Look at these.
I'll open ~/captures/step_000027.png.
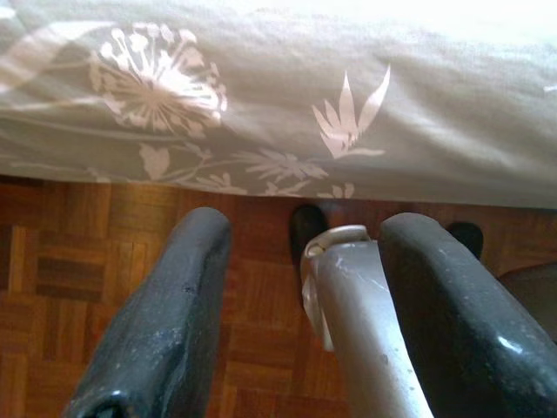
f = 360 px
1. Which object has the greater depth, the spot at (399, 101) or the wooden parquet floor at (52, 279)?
wooden parquet floor at (52, 279)
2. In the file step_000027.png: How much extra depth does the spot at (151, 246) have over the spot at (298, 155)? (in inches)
16.7
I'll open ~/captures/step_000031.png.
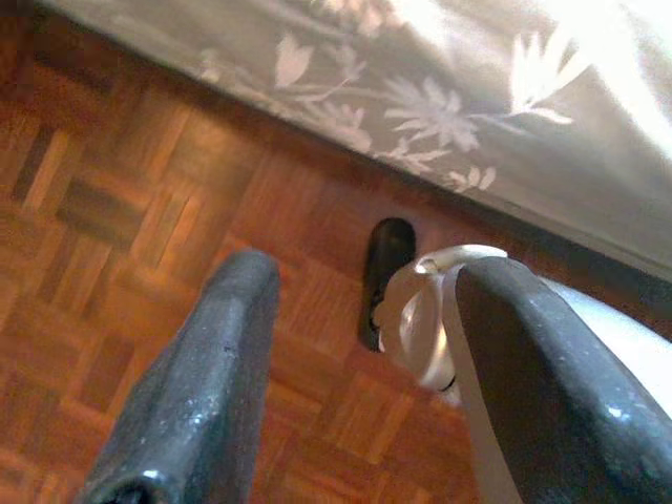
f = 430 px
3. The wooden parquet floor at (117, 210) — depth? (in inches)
26.2
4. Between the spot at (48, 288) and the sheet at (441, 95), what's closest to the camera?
sheet at (441, 95)
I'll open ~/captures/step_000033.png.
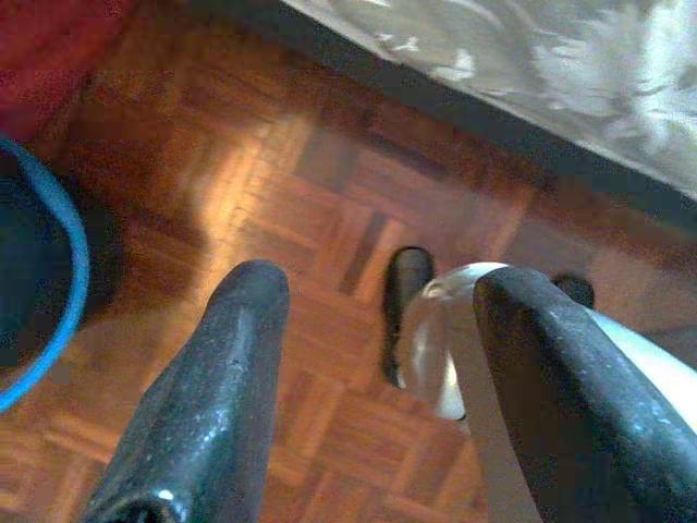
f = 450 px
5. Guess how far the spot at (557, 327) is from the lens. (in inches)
2.8
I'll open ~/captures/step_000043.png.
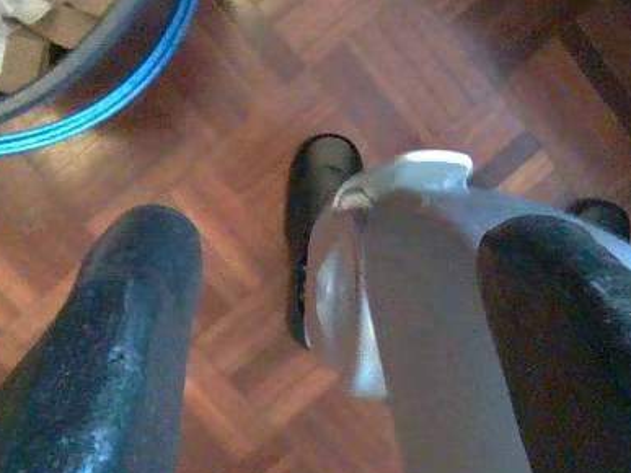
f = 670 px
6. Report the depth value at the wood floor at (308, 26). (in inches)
23.0
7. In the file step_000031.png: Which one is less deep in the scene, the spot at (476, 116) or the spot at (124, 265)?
spot at (476, 116)
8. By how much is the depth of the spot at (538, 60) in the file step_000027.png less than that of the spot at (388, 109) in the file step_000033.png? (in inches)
16.6
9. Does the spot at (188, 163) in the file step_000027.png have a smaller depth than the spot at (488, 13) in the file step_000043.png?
Yes
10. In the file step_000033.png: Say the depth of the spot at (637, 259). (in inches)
26.2
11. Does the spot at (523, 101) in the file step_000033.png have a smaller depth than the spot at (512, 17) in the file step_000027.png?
No
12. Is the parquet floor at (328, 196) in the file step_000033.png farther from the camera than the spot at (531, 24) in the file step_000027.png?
Yes
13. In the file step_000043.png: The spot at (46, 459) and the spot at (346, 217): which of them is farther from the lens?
spot at (346, 217)
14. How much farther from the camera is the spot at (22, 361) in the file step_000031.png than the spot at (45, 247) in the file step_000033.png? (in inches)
12.6
